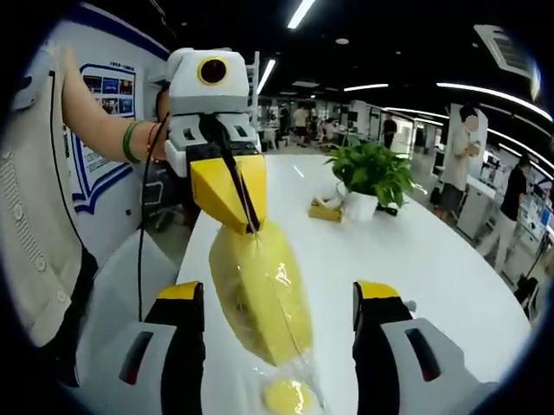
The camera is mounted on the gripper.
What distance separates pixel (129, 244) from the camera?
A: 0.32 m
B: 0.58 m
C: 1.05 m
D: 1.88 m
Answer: A: 0.32 m
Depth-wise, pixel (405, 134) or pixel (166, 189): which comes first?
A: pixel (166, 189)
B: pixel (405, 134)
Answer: A: pixel (166, 189)
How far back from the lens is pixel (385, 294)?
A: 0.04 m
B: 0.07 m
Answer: B: 0.07 m
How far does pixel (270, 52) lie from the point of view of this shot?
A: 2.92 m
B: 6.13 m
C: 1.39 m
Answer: A: 2.92 m
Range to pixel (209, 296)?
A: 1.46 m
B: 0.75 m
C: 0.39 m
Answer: C: 0.39 m
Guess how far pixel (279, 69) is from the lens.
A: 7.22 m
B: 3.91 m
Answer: B: 3.91 m
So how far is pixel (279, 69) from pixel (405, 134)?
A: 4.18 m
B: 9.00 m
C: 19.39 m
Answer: A: 4.18 m
